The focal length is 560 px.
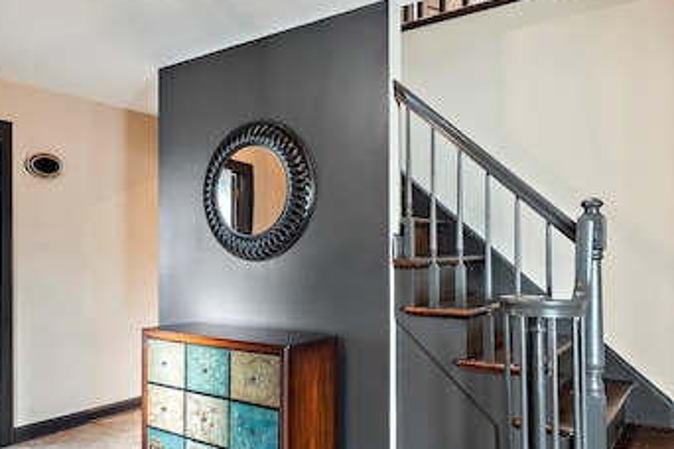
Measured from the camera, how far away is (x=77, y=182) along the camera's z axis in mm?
3926

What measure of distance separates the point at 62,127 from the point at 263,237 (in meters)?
1.95

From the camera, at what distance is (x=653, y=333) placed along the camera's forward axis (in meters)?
3.13

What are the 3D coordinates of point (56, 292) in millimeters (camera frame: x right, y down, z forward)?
(-2021, 488, 3738)

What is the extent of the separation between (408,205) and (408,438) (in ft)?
3.52

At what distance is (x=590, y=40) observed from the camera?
327 centimetres

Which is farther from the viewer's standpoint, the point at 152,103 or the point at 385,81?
the point at 152,103

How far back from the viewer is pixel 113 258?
418 centimetres

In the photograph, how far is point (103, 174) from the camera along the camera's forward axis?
4121mm

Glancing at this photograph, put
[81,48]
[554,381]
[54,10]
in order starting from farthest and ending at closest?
[81,48]
[54,10]
[554,381]

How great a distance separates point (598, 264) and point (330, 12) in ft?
5.42

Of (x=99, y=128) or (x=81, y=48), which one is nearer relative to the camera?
(x=81, y=48)

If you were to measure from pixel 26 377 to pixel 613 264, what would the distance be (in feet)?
11.9

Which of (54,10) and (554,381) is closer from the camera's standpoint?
(554,381)

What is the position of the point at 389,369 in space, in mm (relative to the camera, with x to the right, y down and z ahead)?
(219, 677, 2671)

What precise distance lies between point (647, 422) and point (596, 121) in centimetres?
155

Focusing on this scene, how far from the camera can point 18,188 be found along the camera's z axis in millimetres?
3519

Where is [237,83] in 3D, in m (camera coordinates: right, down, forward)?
(-0.58, -0.79, 3.18)

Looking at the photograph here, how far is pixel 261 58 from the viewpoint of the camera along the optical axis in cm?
310

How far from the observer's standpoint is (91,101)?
13.3ft

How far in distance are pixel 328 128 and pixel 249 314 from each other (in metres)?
1.08

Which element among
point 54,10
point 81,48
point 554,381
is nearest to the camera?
point 554,381

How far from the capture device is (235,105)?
10.4ft
